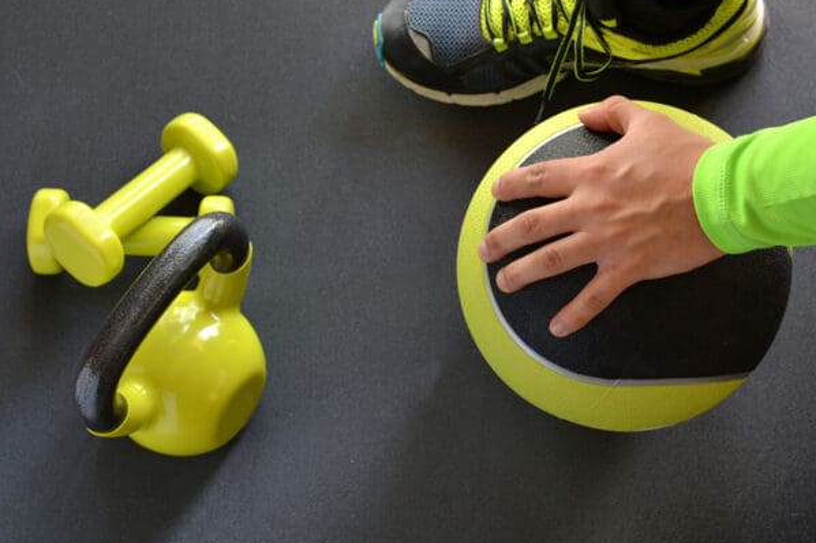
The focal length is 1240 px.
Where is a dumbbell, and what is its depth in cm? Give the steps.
Position in the image: (133, 240)
Edges: (26, 235), (234, 213)
Apparent size = √((234 - 26)² + (235 - 213)²) = 209 px
True size ≈ 15.7 cm
Depth = focal length · true size / apparent size = 1240 · 15.7 / 209 = 93.1 cm
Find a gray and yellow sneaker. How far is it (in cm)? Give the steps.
Position in the image: (546, 29)
Edges: (374, 32), (764, 26)
Apparent size = √((764 - 374)² + (32 - 26)²) = 390 px
True size ≈ 29.9 cm
Depth = focal length · true size / apparent size = 1240 · 29.9 / 390 = 95.1 cm
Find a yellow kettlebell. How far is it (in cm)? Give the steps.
Position in the image: (178, 347)
Edges: (142, 445), (232, 216)
Apparent size = √((232 - 142)² + (445 - 216)²) = 246 px
True size ≈ 17.3 cm
Depth = focal length · true size / apparent size = 1240 · 17.3 / 246 = 87.2 cm
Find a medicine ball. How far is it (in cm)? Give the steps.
Position in the image: (637, 329)
Edges: (460, 247), (755, 367)
Apparent size = √((755 - 460)² + (367 - 247)²) = 318 px
True size ≈ 20.0 cm
Depth = focal length · true size / apparent size = 1240 · 20.0 / 318 = 78.0 cm
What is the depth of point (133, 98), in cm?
100.0
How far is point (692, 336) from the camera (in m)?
0.77
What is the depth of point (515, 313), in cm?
78.5
